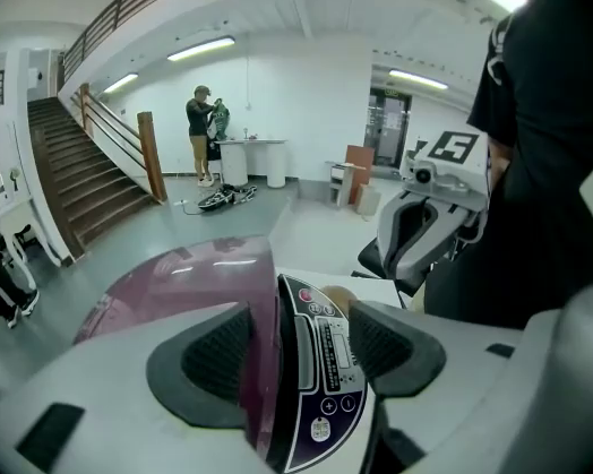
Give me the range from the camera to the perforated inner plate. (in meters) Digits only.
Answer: Perforated inner plate not visible
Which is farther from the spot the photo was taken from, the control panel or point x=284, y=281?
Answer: point x=284, y=281
